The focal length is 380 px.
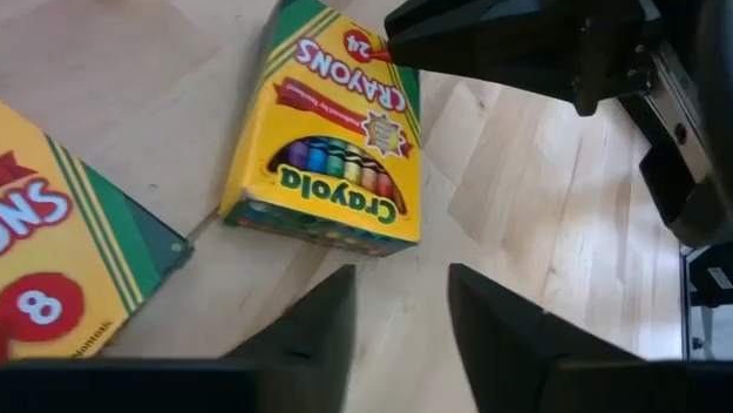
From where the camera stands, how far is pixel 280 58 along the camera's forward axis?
0.472 ft

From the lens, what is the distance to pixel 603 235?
0.30m

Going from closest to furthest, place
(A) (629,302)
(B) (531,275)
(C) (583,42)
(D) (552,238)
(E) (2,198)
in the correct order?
(E) (2,198) < (C) (583,42) < (B) (531,275) < (D) (552,238) < (A) (629,302)

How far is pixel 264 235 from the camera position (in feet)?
0.48

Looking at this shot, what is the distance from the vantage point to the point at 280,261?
0.15 m

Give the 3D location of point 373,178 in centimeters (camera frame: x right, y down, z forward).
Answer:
(0.3, -1.1, 15.2)

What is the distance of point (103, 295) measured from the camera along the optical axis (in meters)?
0.11

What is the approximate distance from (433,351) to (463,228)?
0.231ft

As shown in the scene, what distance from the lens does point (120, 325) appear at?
0.347 feet

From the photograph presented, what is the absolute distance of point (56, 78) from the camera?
0.12 meters

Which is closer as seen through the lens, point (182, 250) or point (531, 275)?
point (182, 250)

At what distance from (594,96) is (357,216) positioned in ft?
0.31

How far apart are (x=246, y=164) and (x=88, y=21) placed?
0.257 feet

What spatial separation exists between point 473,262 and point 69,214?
0.584 feet

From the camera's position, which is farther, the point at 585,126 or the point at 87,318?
the point at 585,126

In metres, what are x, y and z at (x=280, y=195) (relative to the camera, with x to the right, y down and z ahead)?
(-0.029, -0.004, 0.127)

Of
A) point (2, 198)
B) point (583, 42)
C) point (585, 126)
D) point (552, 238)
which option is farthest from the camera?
point (585, 126)

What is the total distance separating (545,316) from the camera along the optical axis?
0.07 meters

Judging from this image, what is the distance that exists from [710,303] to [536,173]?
491 millimetres

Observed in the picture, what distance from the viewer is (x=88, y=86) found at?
12.8 cm

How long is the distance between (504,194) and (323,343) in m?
0.21

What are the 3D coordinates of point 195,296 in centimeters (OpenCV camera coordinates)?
(-5.8, 3.0, 12.8)

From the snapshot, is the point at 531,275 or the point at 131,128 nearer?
the point at 131,128
